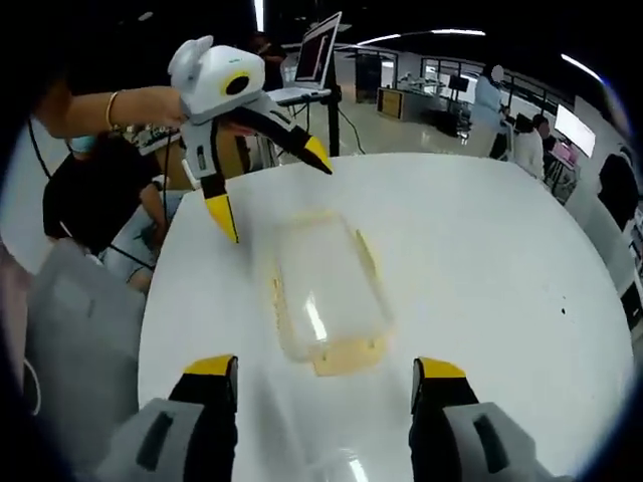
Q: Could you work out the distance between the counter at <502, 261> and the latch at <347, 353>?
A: 10.3 inches.
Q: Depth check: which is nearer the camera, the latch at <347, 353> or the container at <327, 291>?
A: The latch.
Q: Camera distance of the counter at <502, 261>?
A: 9.0 inches.
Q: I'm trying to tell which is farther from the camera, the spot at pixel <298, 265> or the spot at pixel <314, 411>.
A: The spot at pixel <298, 265>.
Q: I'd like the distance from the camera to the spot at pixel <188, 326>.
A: 7.5 inches.
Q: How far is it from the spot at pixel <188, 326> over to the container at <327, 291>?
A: 6.3 inches.
